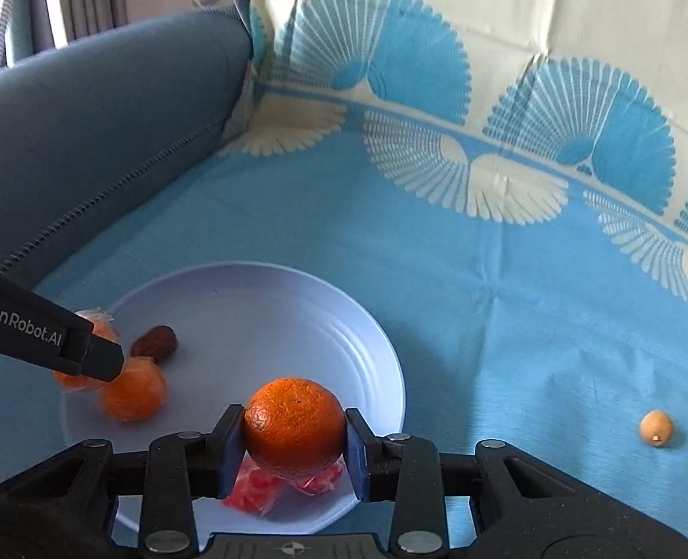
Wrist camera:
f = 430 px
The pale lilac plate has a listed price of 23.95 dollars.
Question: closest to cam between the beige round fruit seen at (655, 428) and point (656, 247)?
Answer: The beige round fruit seen at (655, 428)

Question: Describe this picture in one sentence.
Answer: A black gripper holds an orange citrus fruit over a pale lilac plate with a few other small items on it, set on a blue patterned cloth with a small beige round fruit off to the right.

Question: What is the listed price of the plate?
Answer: The plate's listed price is 23.95 dollars.

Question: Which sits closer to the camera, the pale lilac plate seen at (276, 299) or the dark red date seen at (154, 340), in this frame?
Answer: The dark red date

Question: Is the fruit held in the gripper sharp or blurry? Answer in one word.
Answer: Sharp

